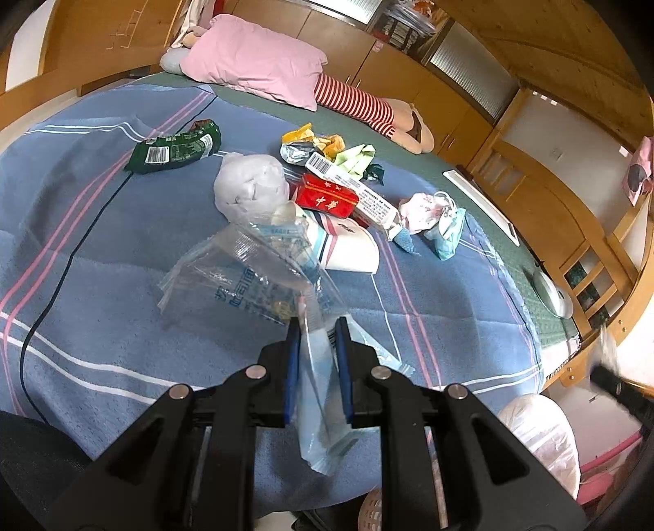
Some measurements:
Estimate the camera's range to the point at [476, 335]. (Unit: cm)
Approximately 28.0 centimetres.
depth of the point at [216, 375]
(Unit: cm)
I'd say 13.4 centimetres.
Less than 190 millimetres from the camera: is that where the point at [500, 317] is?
no
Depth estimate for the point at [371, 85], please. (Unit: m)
Its depth is about 1.130 metres.
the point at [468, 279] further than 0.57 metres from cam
no
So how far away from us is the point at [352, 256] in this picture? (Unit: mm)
About 219 millimetres from the camera.
